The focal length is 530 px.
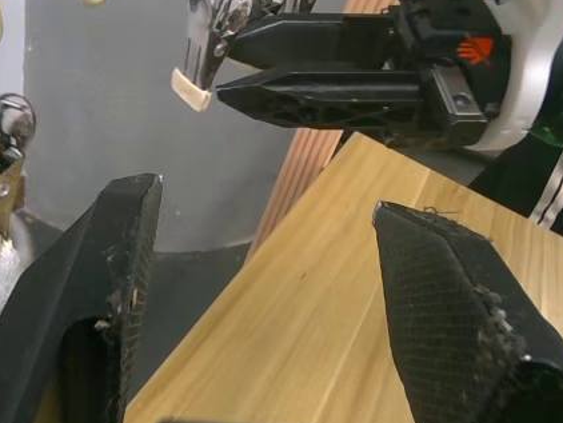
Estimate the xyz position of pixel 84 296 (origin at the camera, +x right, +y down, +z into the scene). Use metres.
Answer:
(-0.024, 0.011, 0.063)

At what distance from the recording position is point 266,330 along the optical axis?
14.66 inches

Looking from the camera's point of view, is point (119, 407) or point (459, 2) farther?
point (459, 2)

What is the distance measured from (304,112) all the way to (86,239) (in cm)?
11.8

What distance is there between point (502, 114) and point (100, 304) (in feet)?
0.55

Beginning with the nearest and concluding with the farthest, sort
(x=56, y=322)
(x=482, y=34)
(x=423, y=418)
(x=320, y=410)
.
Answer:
1. (x=56, y=322)
2. (x=423, y=418)
3. (x=482, y=34)
4. (x=320, y=410)

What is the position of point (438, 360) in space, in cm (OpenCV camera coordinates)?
(2.3, 2.2, 7.9)

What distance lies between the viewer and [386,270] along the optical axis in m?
0.10

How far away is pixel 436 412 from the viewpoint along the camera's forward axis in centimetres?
7.9

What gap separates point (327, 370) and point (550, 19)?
0.845ft

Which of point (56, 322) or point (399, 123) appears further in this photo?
point (399, 123)

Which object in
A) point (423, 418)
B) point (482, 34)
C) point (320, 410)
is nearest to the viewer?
point (423, 418)

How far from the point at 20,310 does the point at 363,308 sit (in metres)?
0.35

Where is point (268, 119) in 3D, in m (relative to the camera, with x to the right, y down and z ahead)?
(-0.005, -0.032, 0.182)

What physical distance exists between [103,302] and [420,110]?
0.14m

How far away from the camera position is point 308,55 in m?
0.21

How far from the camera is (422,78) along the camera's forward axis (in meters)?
0.18

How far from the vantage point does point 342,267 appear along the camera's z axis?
426mm

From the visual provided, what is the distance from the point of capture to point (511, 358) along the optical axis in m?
0.07

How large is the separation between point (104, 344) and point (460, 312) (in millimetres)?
47

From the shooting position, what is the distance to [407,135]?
186 mm

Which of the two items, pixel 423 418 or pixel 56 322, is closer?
pixel 56 322

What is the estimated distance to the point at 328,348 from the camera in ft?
1.21
